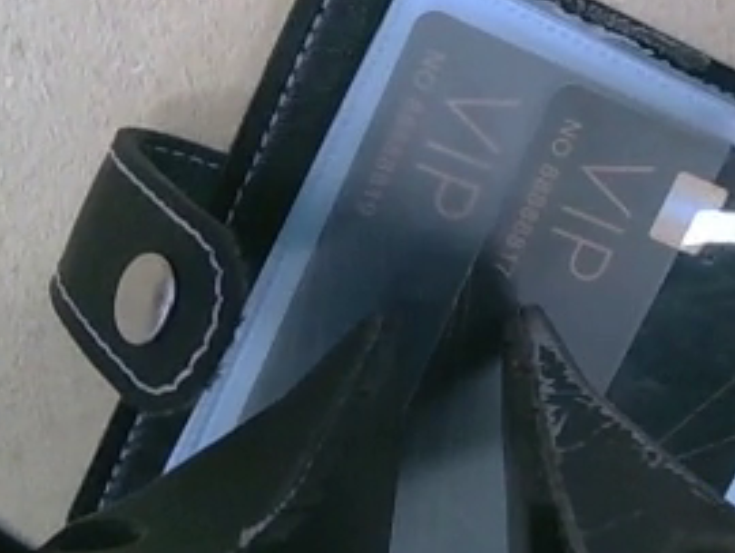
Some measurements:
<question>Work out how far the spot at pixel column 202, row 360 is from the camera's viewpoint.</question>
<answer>4.5 in.</answer>
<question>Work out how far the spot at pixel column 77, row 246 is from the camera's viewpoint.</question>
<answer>5.3 in.</answer>
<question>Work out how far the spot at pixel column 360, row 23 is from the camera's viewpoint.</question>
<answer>5.5 in.</answer>
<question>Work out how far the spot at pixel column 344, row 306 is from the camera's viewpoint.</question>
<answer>6.0 in.</answer>
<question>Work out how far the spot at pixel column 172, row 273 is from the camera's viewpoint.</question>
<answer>4.7 in.</answer>
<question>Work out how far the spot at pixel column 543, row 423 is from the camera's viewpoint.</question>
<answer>3.9 in.</answer>
